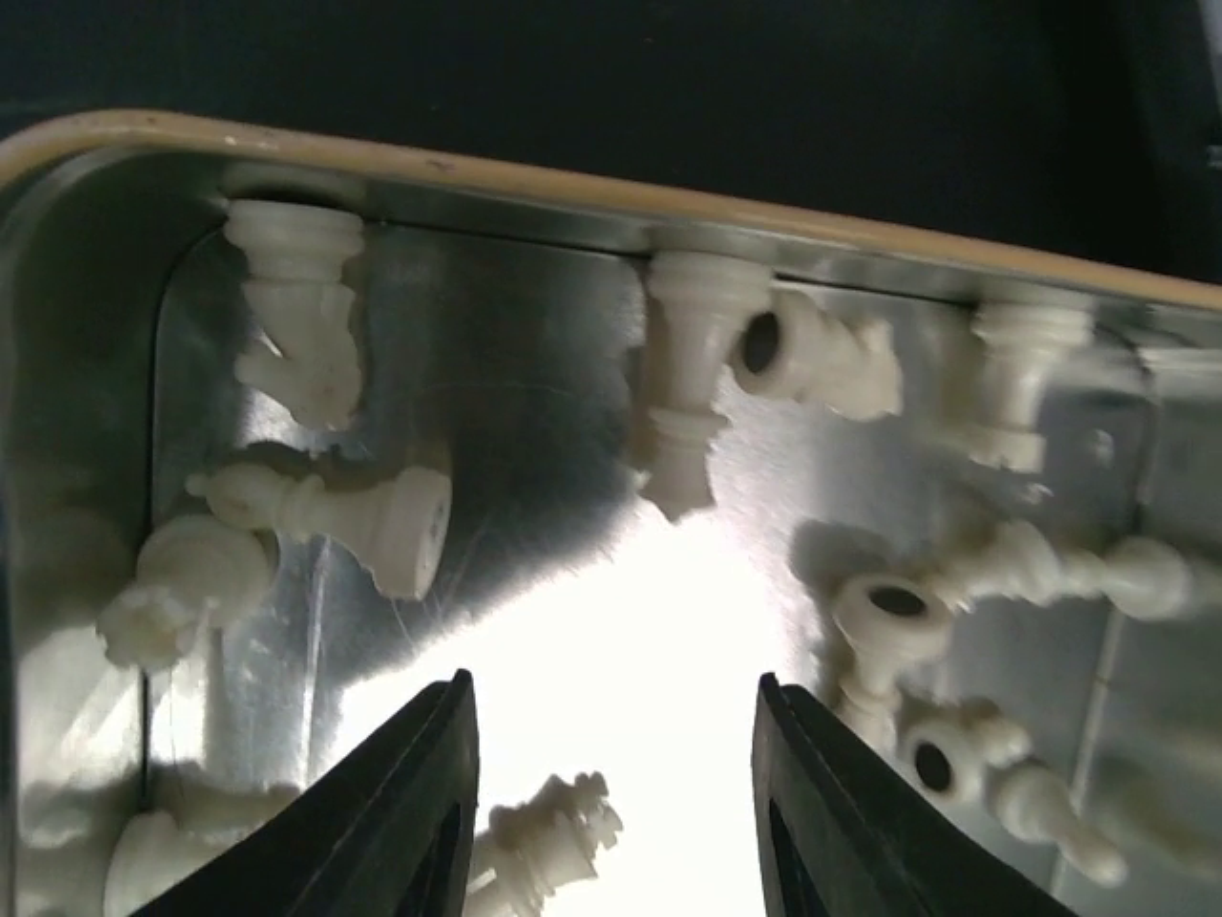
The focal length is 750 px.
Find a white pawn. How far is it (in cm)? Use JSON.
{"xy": [205, 574], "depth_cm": 10.2}
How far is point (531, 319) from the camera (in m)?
0.12
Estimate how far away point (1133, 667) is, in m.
0.15
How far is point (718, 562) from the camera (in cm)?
13.5
